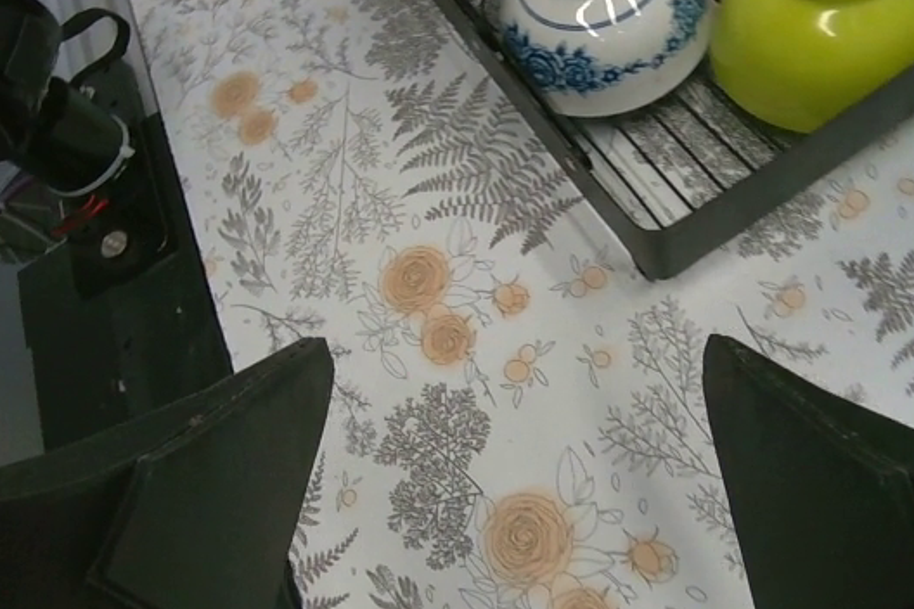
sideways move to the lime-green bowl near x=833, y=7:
right by 0.132 m
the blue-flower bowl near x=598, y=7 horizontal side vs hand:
right
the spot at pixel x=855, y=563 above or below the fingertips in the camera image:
below
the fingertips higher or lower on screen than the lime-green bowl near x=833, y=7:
lower
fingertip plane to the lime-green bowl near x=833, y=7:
0.185 m
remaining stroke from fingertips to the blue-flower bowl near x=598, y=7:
0.220 m
